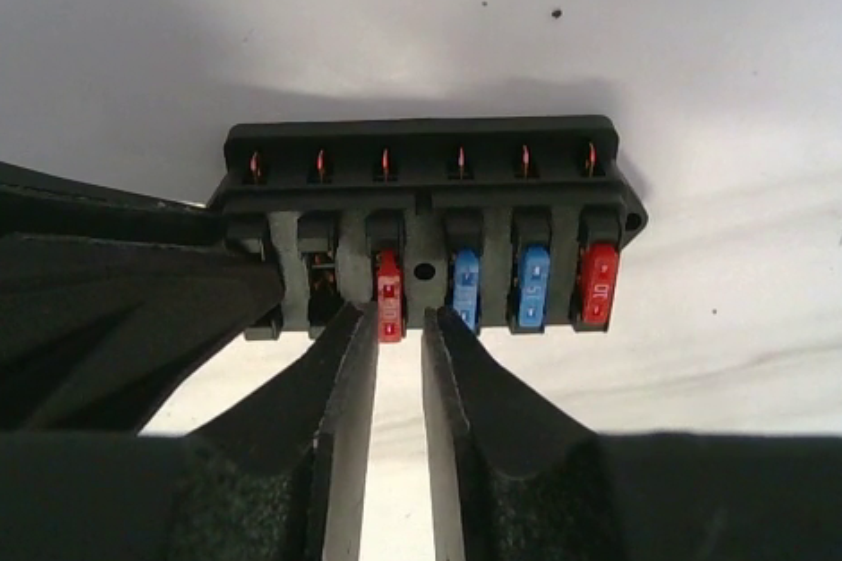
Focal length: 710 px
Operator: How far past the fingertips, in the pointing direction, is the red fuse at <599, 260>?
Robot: Approx. 1.1 cm.
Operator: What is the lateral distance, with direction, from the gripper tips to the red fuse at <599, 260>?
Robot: 4.6 cm to the right.
